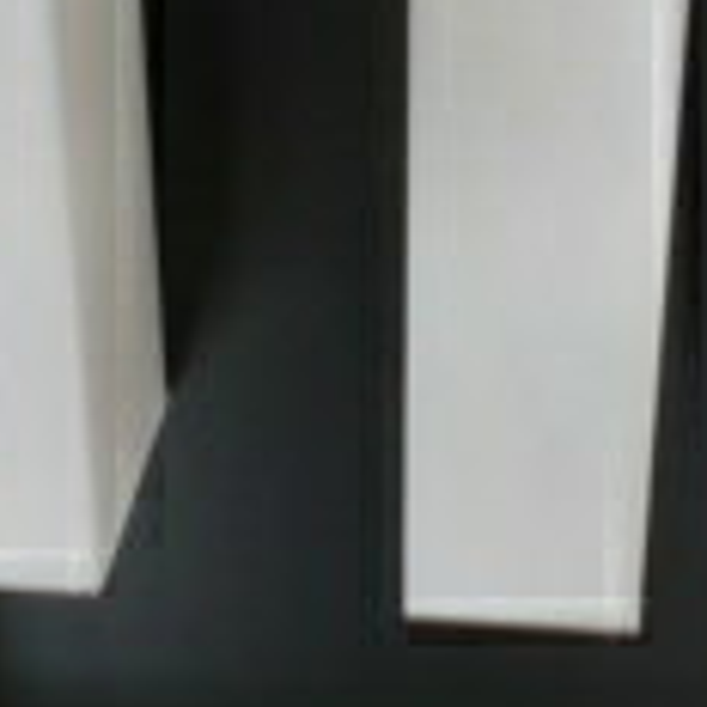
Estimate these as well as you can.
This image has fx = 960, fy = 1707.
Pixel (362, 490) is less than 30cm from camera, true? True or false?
true

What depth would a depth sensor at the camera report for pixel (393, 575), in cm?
15.9

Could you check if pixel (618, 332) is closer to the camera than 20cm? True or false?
true

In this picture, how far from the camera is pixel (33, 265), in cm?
11.8

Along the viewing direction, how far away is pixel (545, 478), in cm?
11.7

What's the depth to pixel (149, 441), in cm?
14.7

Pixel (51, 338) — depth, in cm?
12.0

